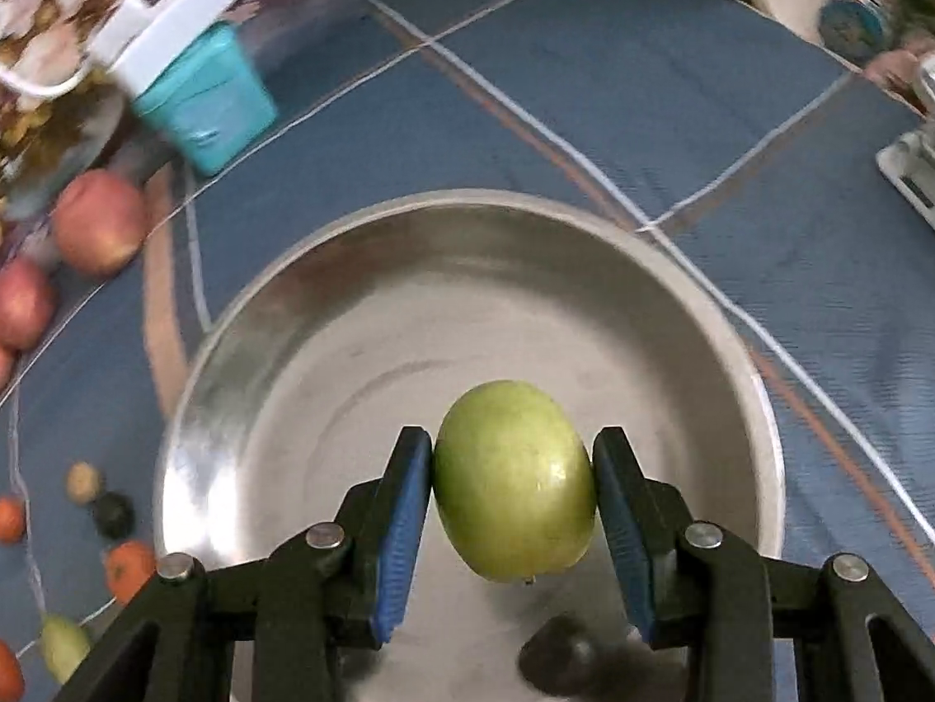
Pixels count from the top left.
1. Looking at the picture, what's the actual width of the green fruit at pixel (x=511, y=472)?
36 mm
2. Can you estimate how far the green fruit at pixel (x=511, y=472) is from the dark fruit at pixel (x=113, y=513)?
229 mm
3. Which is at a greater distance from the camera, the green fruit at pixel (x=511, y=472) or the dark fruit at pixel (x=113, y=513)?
the dark fruit
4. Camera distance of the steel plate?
211 mm
